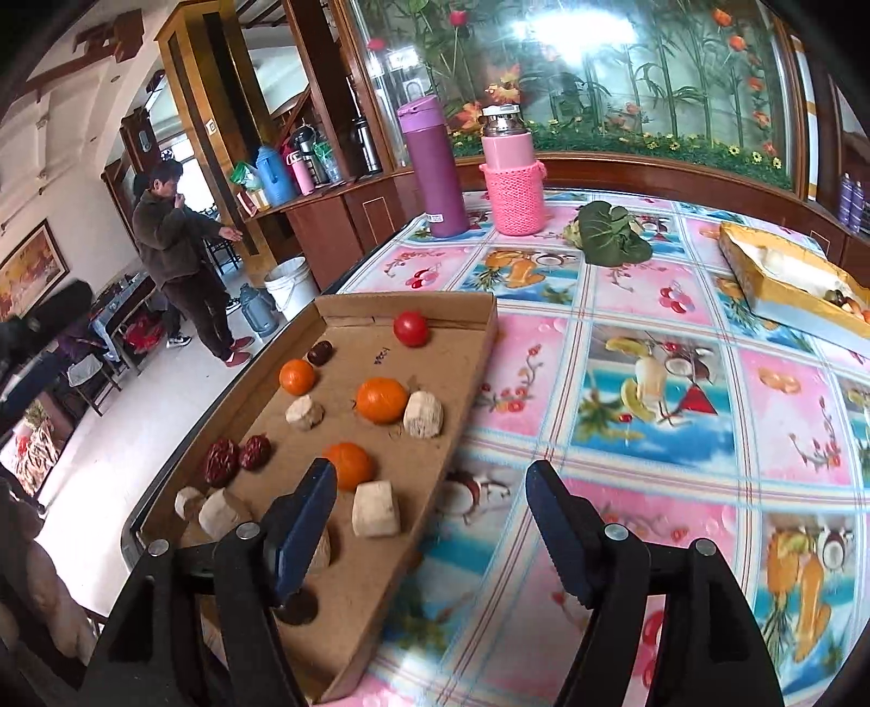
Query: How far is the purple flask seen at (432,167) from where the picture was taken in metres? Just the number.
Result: 0.407
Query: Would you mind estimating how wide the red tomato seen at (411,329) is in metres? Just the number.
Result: 0.031
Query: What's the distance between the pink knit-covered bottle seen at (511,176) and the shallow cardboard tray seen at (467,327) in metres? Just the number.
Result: 0.232
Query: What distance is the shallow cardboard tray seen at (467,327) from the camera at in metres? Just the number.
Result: 0.294
